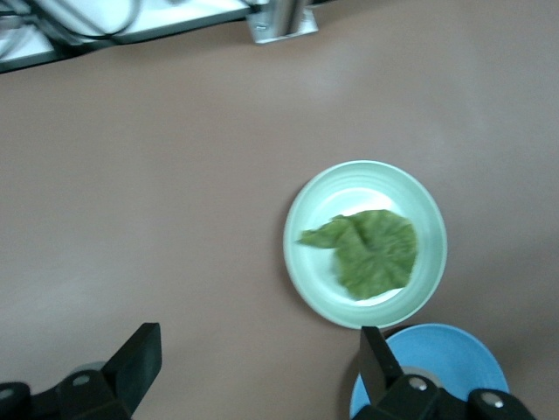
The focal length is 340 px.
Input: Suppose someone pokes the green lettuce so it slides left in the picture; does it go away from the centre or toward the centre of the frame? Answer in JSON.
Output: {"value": "toward the centre"}
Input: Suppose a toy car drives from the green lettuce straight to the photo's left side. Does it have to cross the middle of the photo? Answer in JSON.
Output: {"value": "yes"}
